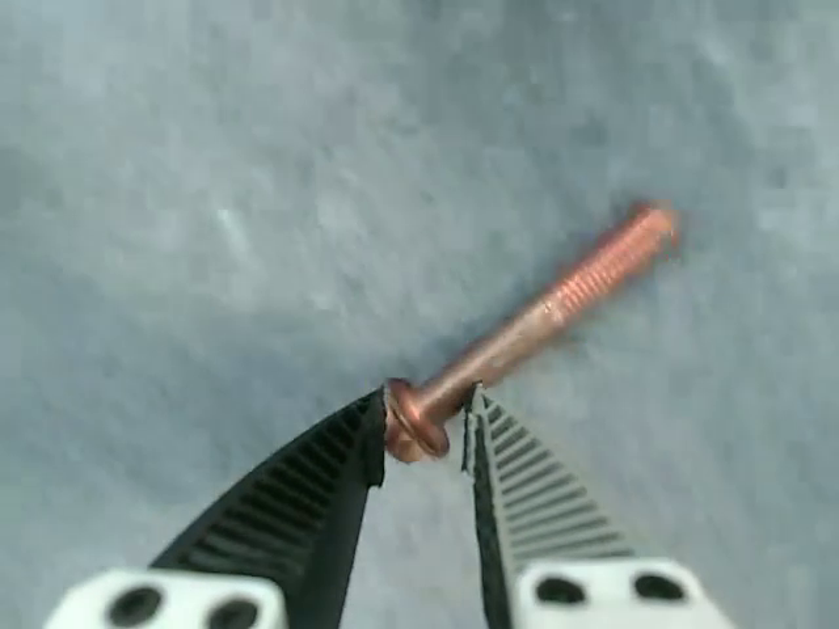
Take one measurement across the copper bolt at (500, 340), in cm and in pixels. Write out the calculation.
Real size: about 7.3 cm
Edges: (386, 445), (648, 205)
Size in pixels = sqrt((648 - 386)^2 + (445 - 205)^2) = 355 px
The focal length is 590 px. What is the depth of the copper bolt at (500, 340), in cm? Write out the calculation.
Distance from the camera = focal length * real size / size in pixels = 590 * 7.3 / 355 = 12.1 cm
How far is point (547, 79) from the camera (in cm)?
11.0
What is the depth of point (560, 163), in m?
0.116
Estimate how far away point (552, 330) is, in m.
0.124
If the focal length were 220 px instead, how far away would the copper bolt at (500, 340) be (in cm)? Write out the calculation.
Distance from the camera = focal length * real size / size in pixels = 220 * 7.3 / 355 = 4.5 cm
